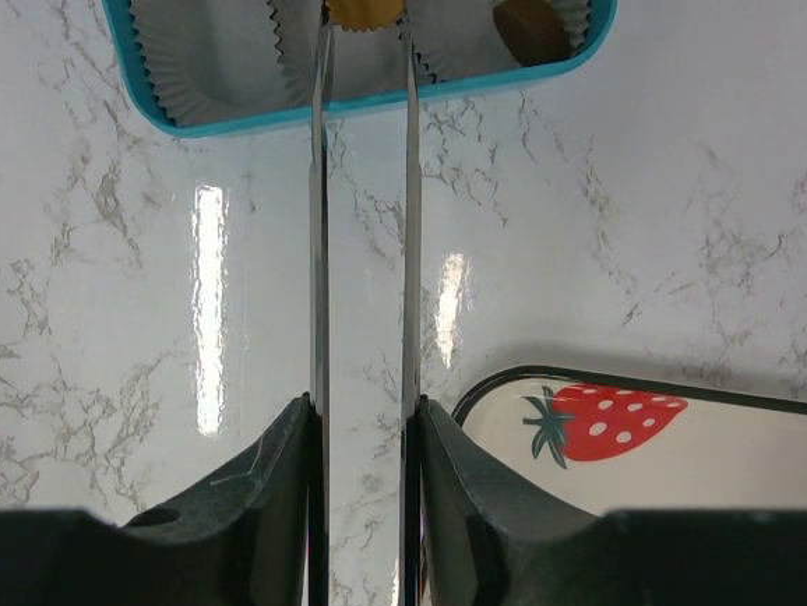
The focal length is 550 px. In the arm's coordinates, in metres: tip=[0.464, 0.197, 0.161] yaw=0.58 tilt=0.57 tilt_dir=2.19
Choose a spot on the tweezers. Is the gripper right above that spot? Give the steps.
Tweezers: pixel (316, 517)
Where the gripper would land: (373, 294)
Offset right in the picture ≈ -0.011 m
Offset up in the picture ≈ -0.017 m
Picture right, in the arm's axes = (cos(yaw), sin(yaw)) = (cos(0.58), sin(0.58)) = (0.836, 0.548)
Picture up, in the arm's axes = (-sin(yaw), cos(yaw)) = (-0.548, 0.836)
Move = offset right × picture right + offset up × picture up = -0.011 × (0.836, 0.548) + (-0.017) × (-0.548, 0.836) = (0.000, -0.020) m
Goal = tip + move = (0.464, 0.197) + (0.000, -0.020) = (0.464, 0.177) m
Distance to move = √(0.000² + (-0.020)²) = 0.02000 m
Lined up (within 0.02 m)? 0.02000 ≥ 0.02, so no
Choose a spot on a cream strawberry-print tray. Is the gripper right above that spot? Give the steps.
Cream strawberry-print tray: pixel (608, 443)
Where the gripper would land: (373, 294)
Offset right in the picture ≈ 0.134 m
Offset up in the picture ≈ -0.087 m
Picture right, in the arm's axes = (cos(yaw), sin(yaw)) = (cos(0.58), sin(0.58)) = (0.836, 0.548)
Picture up, in the arm's axes = (-sin(yaw), cos(yaw)) = (-0.548, 0.836)
Move = offset right × picture right + offset up × picture up = 0.134 × (0.836, 0.548) + (-0.087) × (-0.548, 0.836) = (0.160, 0.001) m
Goal = tip + move = (0.464, 0.197) + (0.160, 0.001) = (0.624, 0.198) m
Distance to move = √(0.160² + 0.001²) = 0.160 m
Lined up (within 0.02 m)? 0.160 ≥ 0.02, so no
